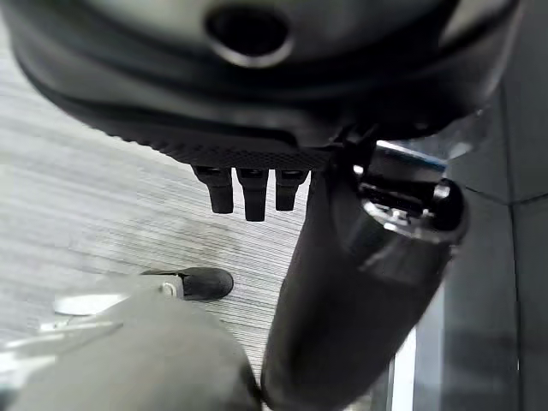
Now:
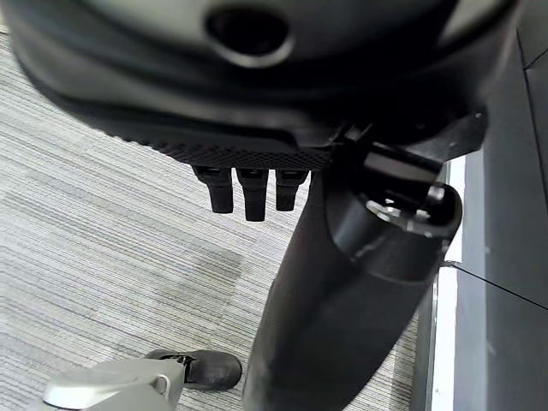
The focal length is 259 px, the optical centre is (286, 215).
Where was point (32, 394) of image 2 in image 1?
[31, 324]
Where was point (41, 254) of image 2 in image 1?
[5, 196]
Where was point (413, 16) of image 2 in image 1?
on the gripper
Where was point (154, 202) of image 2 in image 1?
hidden
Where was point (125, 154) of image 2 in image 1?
hidden
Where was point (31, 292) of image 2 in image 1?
[4, 233]
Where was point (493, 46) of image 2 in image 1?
on the gripper
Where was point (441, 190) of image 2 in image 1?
on the gripper
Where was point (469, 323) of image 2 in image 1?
hidden
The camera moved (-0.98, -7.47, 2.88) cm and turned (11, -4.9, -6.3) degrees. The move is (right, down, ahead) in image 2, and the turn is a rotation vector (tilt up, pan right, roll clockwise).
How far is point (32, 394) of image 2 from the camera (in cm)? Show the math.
Same point in image 1: (31, 324)
Lens distortion: too large to triangulate
Estimated depth ~ 44.8 cm
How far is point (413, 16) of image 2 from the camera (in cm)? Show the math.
Same point in image 1: it moves with the camera, so can't triangulate
Estimated depth ~ 3.9 cm
